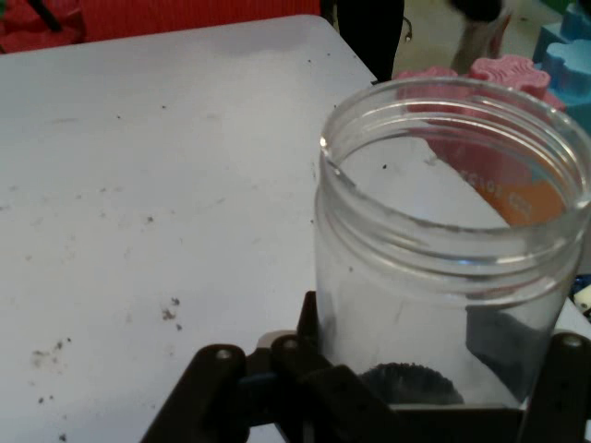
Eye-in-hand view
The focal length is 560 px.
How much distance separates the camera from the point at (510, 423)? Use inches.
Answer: 4.4 inches
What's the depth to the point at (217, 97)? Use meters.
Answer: 0.542 meters
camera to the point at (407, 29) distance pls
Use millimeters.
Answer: 1983 millimeters
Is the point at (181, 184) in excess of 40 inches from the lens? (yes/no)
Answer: No
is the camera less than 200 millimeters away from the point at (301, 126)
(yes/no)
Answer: No
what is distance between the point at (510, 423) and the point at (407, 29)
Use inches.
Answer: 80.2 inches
